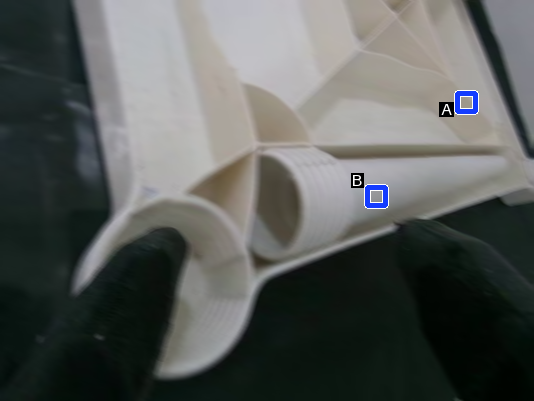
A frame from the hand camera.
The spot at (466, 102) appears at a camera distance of 33 cm.
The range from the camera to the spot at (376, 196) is 17 cm.
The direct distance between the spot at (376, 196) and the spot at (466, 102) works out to 23 cm.
